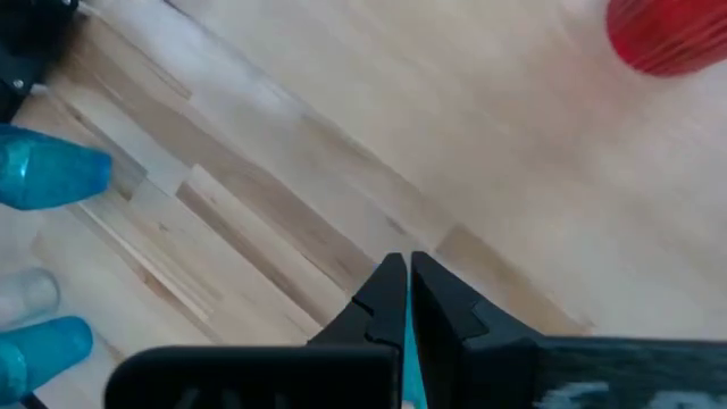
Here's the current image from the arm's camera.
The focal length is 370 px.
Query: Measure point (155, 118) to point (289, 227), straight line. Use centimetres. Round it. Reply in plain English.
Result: Point (289, 227) lies at a distance from point (155, 118) of about 19 cm.
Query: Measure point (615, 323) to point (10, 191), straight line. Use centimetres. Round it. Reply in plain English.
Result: Point (10, 191) lies at a distance from point (615, 323) of about 47 cm.
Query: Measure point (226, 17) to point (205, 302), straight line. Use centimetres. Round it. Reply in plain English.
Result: Point (205, 302) lies at a distance from point (226, 17) of about 30 cm.
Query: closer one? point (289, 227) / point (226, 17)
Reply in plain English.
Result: Of point (289, 227) and point (226, 17), the one in front from the camera's view is point (226, 17).
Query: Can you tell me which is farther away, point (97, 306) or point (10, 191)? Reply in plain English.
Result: Of point (97, 306) and point (10, 191), the one with the larger depth is point (97, 306).
